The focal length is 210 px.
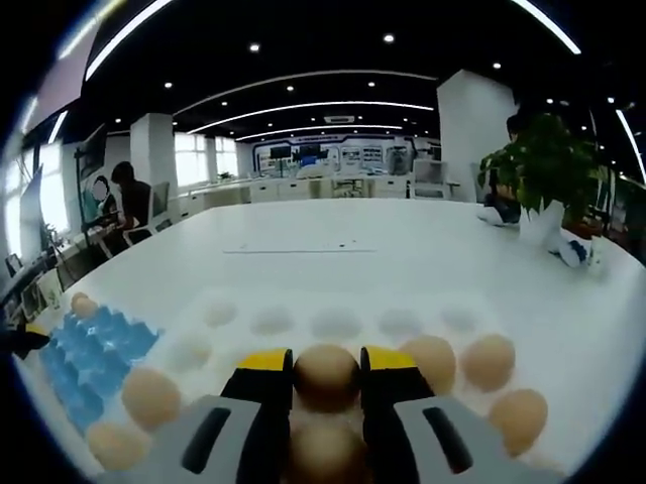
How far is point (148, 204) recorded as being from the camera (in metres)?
1.33

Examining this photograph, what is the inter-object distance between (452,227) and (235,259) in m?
0.52

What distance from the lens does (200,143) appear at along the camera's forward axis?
4.87 meters

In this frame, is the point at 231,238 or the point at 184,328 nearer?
the point at 184,328

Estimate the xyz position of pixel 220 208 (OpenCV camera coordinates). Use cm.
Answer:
(-51.8, -20.7, 94.1)

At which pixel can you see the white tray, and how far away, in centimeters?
(333, 325), 16.2 centimeters

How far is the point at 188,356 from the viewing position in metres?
0.12

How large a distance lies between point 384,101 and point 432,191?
334.7 cm

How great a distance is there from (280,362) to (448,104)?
4.05 metres

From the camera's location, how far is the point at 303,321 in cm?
16.8

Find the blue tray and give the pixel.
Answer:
(86, 353)

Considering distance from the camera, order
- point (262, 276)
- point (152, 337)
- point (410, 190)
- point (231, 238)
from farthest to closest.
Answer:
point (410, 190) > point (231, 238) > point (262, 276) > point (152, 337)

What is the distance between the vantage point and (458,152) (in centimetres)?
262.2

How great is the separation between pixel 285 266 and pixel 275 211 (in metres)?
0.47

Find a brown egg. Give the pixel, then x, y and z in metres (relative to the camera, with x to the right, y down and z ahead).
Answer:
(325, 375), at (0.000, 0.058, 0.087)

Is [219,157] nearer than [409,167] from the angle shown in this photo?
No

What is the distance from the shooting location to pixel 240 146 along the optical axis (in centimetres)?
541.4

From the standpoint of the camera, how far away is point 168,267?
1.123ft

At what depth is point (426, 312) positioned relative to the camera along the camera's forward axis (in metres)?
0.17

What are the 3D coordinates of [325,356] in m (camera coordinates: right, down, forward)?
(0.000, 0.051, 0.094)
